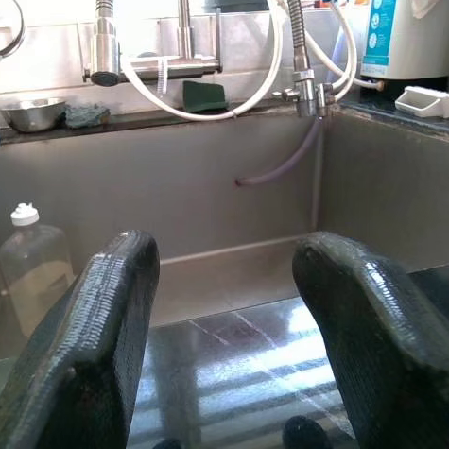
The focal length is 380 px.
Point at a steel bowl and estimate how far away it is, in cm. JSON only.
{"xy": [36, 115], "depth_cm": 47.7}
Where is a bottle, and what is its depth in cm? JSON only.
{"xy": [34, 255], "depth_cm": 44.0}
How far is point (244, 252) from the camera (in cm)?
62.0
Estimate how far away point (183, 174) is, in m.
0.553
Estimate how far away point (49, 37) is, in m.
0.490
